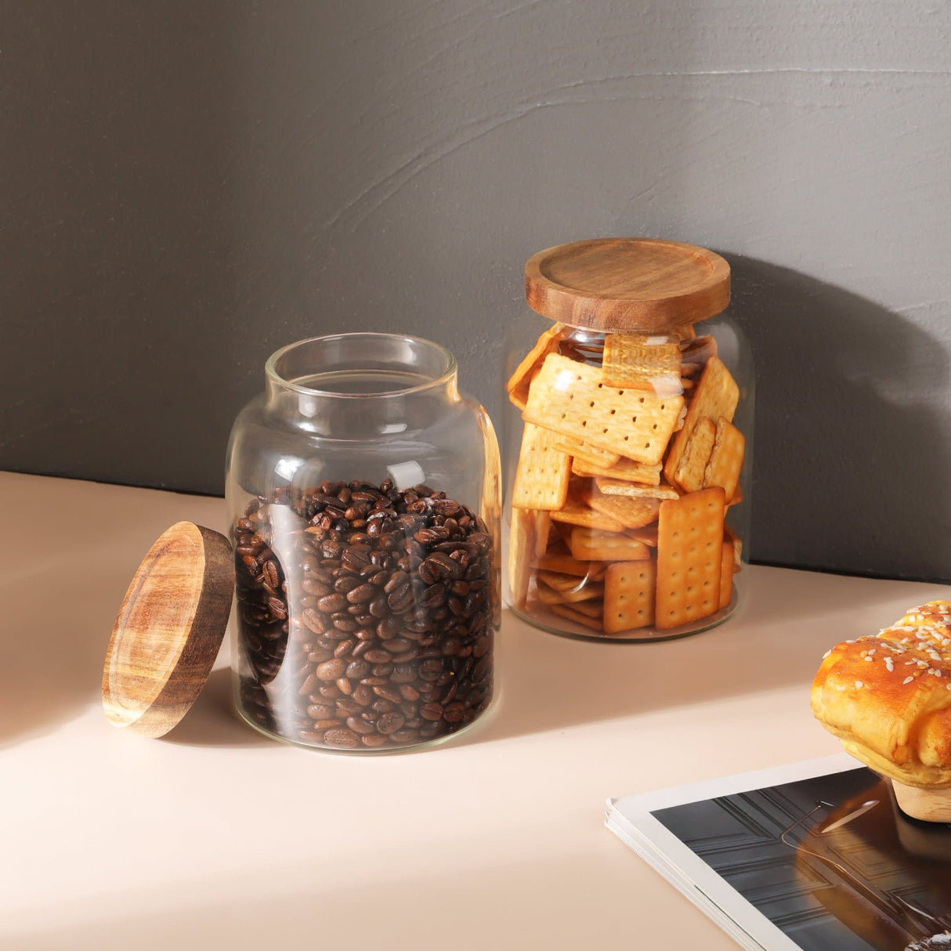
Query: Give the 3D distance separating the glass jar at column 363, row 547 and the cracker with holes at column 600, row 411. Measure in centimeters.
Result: Estimated: 13.0 cm.
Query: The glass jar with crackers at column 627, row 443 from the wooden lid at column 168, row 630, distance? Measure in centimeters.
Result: Close to 20.3 cm.
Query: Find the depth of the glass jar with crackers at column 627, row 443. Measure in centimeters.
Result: Close to 77.0 cm.
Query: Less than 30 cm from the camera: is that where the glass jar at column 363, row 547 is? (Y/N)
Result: N
